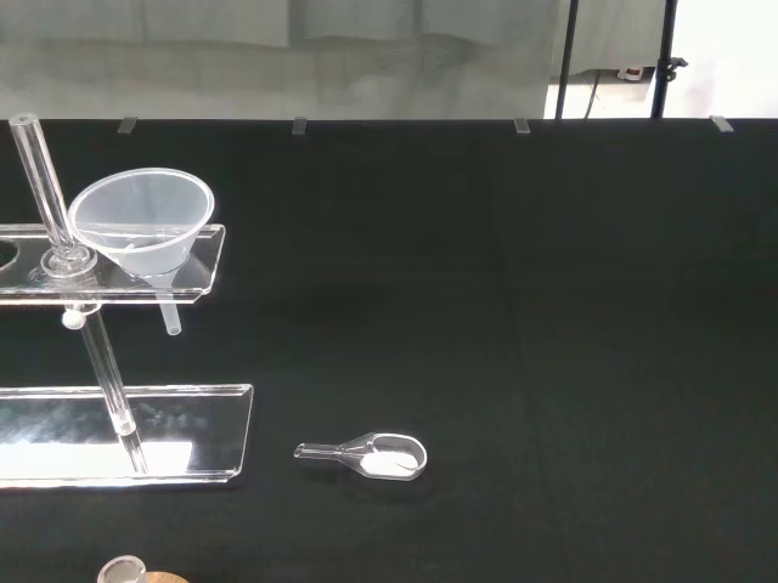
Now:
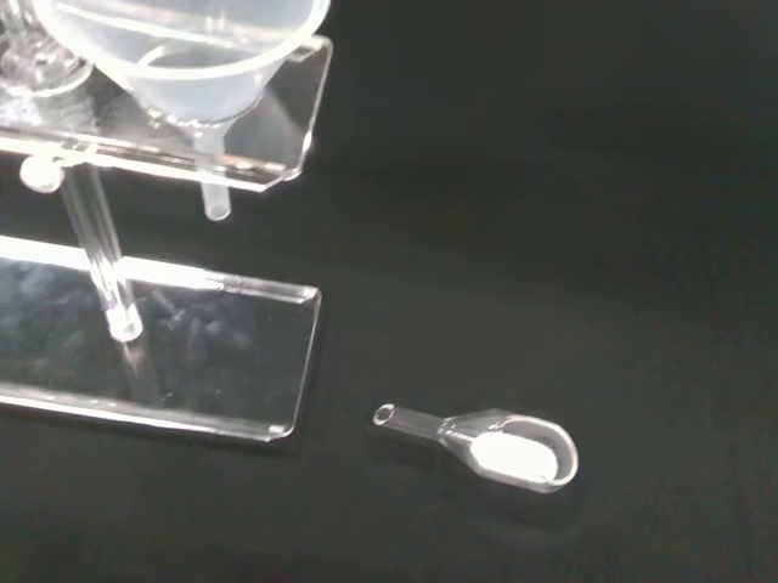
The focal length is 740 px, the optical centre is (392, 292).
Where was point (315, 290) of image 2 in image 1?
[249, 386]
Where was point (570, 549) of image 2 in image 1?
[429, 513]
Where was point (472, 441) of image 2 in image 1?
[360, 457]
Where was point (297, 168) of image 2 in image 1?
[209, 287]
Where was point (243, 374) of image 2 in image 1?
[205, 444]
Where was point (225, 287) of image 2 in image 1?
[188, 393]
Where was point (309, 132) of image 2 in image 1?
[214, 271]
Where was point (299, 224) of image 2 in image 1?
[235, 347]
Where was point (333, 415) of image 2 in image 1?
[268, 459]
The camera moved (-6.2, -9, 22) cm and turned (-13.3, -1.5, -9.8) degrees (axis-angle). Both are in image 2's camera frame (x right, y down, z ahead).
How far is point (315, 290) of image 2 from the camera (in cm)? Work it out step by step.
Match in image 1: (249, 386)
Lens distortion: small
Corrected for the turn = (249, 386) rotated by (13.3, 1.5, 9.8) degrees = (270, 190)
Shift in y = 190 - 290 = -100 px
Pixels from centre = 190 - 292 = -102 px
Depth = (focal length × move down - pixels from centre × move ahead) / shift = (740 × (-9) - (-102) × 22) / (-100) = (-6660 - (-2244)) / (-100) = -4416 / (-100) = 44.2 cm
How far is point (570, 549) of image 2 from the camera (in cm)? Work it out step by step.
Match in image 1: (429, 513)
Lens distortion: small
Corrected for the turn = (429, 513) rotated by (13.3, 1.5, 9.8) degrees = (424, 340)
Shift in y = 340 - 549 = -209 px
Pixels from centre = 340 - 292 = 48 px
Depth = (focal length × move down - pixels from centre × move ahead) / shift = (740 × (-9) - 48 × 22) / (-209) = (-6660 - 1056) / (-209) = -7716 / (-209) = 36.9 cm
